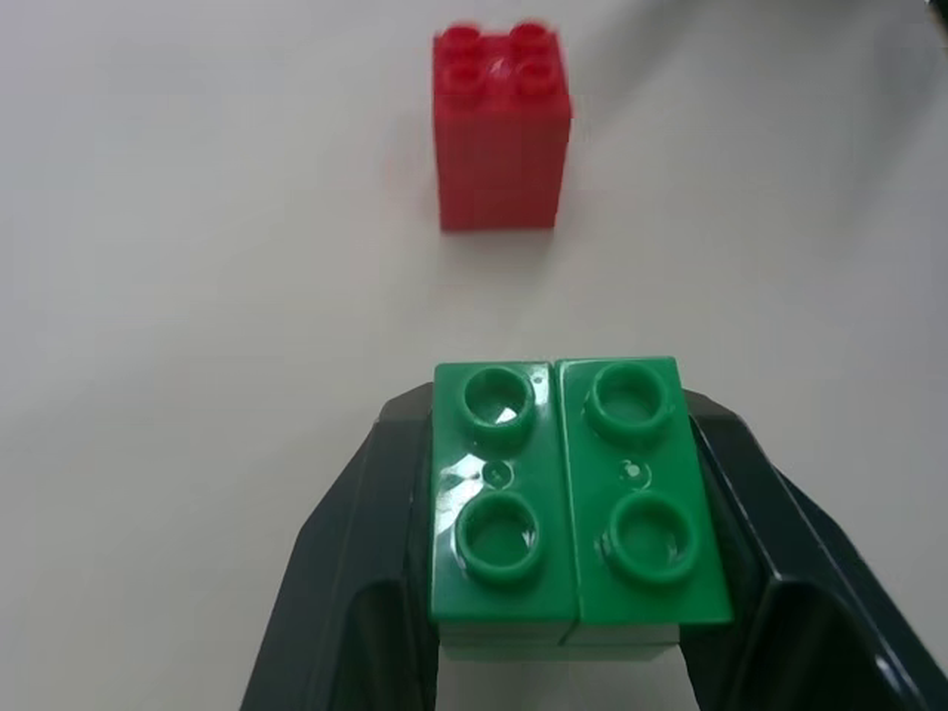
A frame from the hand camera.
### Would the red cube located at (501, 128) need a longer hook than the green cube located at (578, 498) to pull it in to the camera?
yes

### Working up from the photo's lower edge, would the red cube located at (501, 128) be met later than the green cube located at (578, 498)?
yes

### If the photo were a map with north at the top, would the red cube located at (501, 128) be north of the green cube located at (578, 498)?
yes

